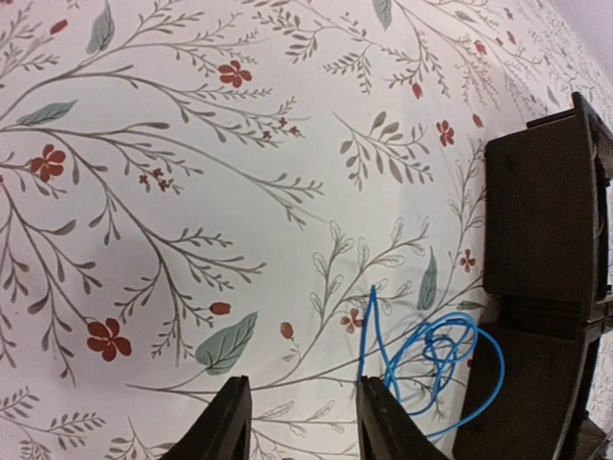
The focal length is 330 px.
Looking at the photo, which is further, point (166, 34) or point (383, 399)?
point (166, 34)

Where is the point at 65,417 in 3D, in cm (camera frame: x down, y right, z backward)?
(8.2, -10.2, -9.7)

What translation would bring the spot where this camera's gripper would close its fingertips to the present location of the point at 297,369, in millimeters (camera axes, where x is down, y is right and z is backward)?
(13, -3, -45)

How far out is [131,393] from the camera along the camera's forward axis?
11.1cm

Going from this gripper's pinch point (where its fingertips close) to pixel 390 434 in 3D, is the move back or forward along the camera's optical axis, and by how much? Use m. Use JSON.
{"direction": "back", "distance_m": 0.031}

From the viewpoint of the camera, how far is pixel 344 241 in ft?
0.494

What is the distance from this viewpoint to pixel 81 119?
0.359 feet

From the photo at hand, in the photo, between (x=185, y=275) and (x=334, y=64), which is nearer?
(x=185, y=275)

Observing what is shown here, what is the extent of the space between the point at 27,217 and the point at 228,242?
8.7 centimetres

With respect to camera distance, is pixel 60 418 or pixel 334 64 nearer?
pixel 60 418

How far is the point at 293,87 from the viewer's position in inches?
5.73

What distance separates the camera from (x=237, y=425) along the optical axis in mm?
79

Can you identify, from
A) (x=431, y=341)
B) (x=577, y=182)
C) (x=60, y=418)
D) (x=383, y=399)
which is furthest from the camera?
(x=431, y=341)

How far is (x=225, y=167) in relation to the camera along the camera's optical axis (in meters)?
0.132

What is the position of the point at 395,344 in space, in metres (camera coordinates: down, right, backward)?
(0.062, 0.048, -0.159)

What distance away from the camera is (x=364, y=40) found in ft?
0.537

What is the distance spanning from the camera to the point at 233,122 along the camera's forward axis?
0.134 metres

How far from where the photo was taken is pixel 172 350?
119 mm

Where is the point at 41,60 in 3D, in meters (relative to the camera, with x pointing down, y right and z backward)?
(-0.074, -0.118, -0.101)

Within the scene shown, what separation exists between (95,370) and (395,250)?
0.150 metres

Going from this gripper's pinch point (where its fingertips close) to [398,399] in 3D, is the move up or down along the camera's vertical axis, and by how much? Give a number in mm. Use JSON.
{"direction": "down", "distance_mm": 44}

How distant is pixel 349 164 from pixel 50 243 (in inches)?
5.42

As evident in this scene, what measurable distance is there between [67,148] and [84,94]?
0.024 metres

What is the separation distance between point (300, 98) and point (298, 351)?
0.117 metres

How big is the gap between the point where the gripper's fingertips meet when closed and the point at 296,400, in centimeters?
5.3

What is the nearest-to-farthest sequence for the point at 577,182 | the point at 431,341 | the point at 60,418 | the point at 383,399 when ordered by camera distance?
the point at 383,399 → the point at 60,418 → the point at 577,182 → the point at 431,341

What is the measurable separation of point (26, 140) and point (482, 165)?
25.3 centimetres
